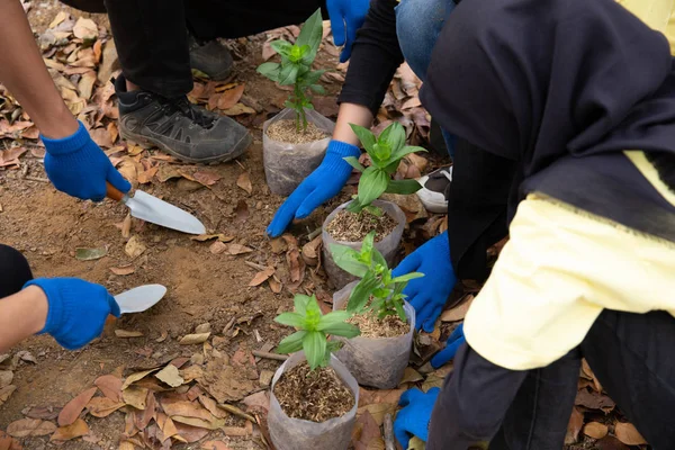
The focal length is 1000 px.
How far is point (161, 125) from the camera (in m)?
2.11
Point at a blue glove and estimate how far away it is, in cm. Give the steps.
Position in the image: (75, 309)
Opposite edges: (32, 280), (102, 329)
Size in the image = sqrt((102 - 32)^2 + (329 - 280)^2) = 85 px
True size ≈ 13.6 cm
Depth = focal length * true size / size in the image = 1000 * 13.6 / 85 = 160.0 cm
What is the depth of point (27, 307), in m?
1.50
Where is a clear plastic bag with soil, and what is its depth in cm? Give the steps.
Position in the image: (375, 350)
Opposite edges: (339, 290), (397, 386)
Size in the image = sqrt((397 - 339)^2 + (386 - 290)^2) = 112 px
True size ≈ 19.1 cm
Depth = focal length * true size / size in the image = 1000 * 19.1 / 112 = 170.5 cm
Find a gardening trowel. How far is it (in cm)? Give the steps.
Position in the image: (156, 210)
Opposite edges: (107, 190), (205, 231)
Size in the image = sqrt((205 - 107)^2 + (231 - 190)^2) = 106 px
True size ≈ 20.3 cm
Depth = focal length * true size / size in the image = 1000 * 20.3 / 106 = 191.5 cm
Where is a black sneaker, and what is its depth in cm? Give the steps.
Position in the image: (179, 127)
Opposite edges: (119, 107), (245, 149)
Size in the image = sqrt((245 - 119)^2 + (149 - 107)^2) = 133 px
True size ≈ 28.0 cm
Depth = focal length * true size / size in the image = 1000 * 28.0 / 133 = 210.5 cm
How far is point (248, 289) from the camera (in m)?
1.88
